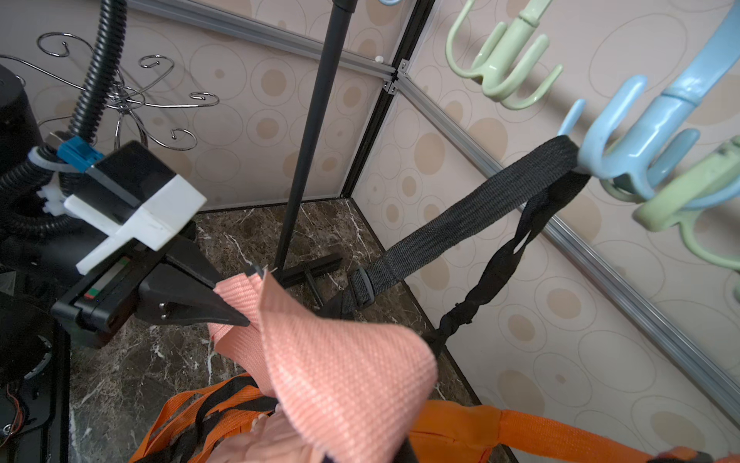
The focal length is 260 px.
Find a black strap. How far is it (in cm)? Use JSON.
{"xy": [548, 163], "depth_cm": 15.6}
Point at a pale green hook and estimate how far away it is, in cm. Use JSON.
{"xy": [502, 47], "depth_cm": 16.6}
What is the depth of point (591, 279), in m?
0.468
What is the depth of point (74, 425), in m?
0.379
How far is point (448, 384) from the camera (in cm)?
66.6
